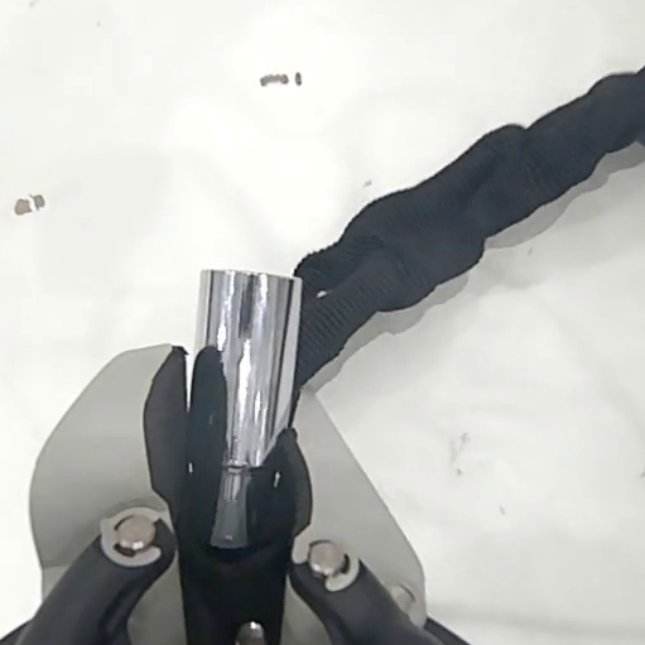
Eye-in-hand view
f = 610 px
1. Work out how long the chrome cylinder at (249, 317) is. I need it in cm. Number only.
4.9
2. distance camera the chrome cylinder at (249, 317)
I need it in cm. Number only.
11.2
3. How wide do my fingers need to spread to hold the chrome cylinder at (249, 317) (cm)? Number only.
1.9
